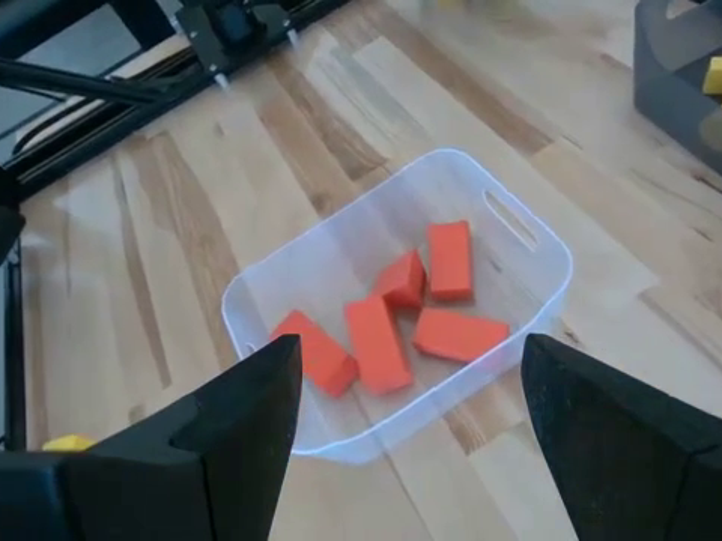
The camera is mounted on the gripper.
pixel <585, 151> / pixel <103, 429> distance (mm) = 464
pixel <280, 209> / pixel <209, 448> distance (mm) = 427
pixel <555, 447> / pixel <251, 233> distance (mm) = 413
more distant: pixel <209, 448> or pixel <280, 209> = pixel <280, 209>
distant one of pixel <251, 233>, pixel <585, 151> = pixel <251, 233>
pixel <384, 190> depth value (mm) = 342
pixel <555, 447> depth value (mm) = 90
